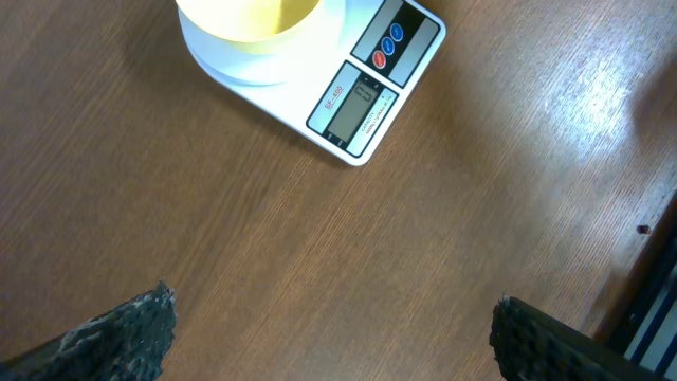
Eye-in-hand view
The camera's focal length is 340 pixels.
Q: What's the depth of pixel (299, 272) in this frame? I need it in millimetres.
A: Around 304 millimetres.
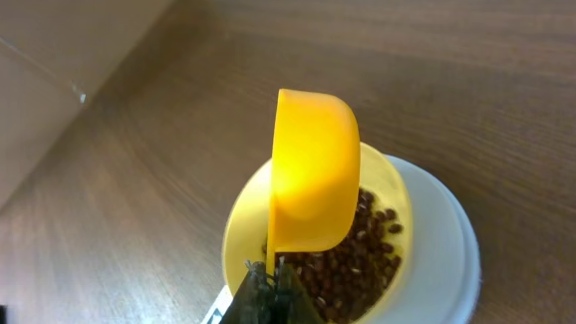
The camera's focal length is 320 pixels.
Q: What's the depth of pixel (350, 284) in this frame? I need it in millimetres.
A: Around 190 millimetres.
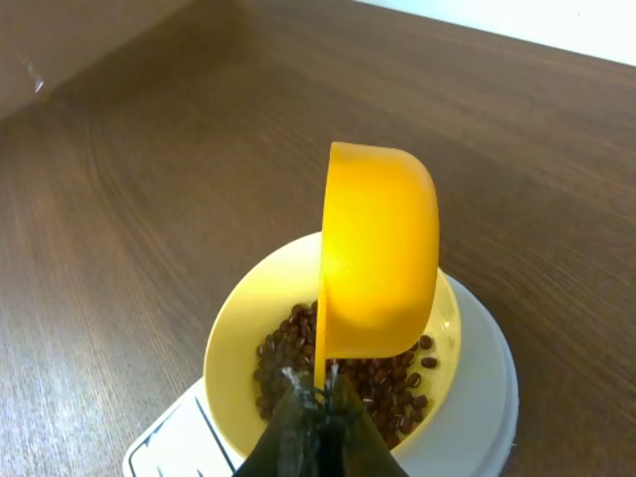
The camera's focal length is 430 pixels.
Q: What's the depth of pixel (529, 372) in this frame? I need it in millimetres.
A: Around 233 millimetres.
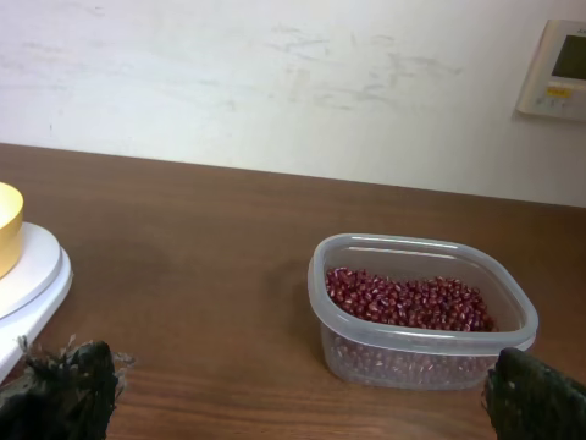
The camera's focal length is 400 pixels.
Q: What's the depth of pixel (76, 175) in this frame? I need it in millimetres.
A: Around 545 millimetres.
